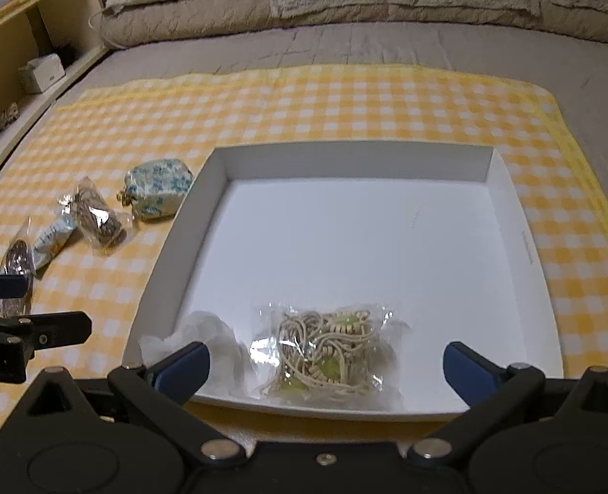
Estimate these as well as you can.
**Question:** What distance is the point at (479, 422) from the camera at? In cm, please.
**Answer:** Close to 6.0 cm.

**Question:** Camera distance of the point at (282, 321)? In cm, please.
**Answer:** Somewhere near 27.7 cm.

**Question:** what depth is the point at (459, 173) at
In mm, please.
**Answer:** Close to 377 mm.

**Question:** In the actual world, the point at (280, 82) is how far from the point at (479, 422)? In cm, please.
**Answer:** It comes to 62.8 cm.

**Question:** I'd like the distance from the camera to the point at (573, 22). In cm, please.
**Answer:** Looks like 64.1 cm.

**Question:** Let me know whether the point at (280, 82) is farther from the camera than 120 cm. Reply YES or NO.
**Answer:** NO

